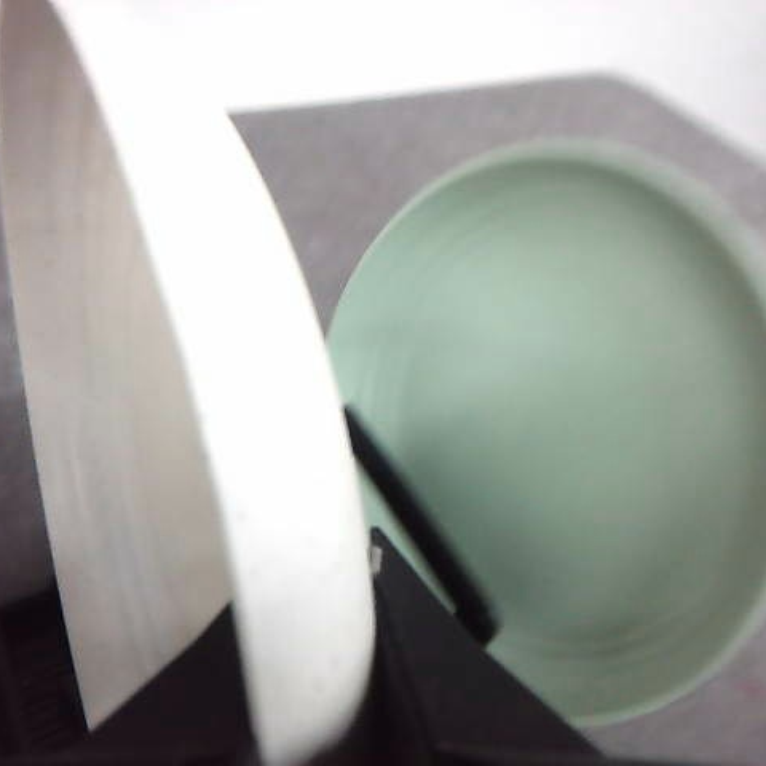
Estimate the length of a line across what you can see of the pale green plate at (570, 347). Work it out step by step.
Physical span ~ 18.5 cm
Edges: (462, 167), (738, 644)
Apparent span = sqrt((738 - 462)**2 + (644 - 167)**2) = 551 px
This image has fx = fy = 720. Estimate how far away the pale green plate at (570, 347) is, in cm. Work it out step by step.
Depth = focal length * physical span / apparent span = 720 * 18.5 / 551 = 24.2 cm
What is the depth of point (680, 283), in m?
0.236
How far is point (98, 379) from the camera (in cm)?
21.1
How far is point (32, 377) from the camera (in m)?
0.224
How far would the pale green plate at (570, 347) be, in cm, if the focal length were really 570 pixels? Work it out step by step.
Depth = focal length * physical span / apparent span = 570 * 18.5 / 551 = 19.1 cm
